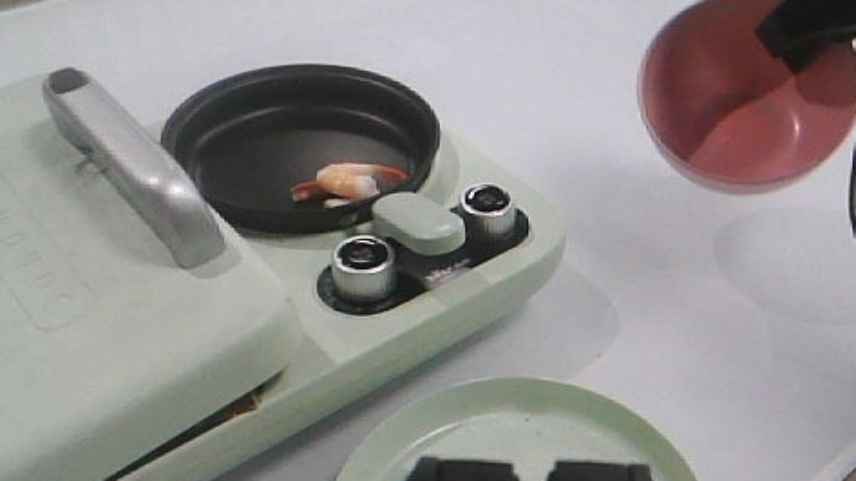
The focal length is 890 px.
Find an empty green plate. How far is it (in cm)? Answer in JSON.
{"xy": [625, 442], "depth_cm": 47.4}
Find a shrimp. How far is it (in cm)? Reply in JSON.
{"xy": [350, 179], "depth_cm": 52.3}
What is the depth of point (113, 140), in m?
0.41
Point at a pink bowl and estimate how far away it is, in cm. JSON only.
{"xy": [751, 91], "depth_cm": 54.2}
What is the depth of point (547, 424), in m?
0.49
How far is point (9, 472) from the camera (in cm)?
34.3
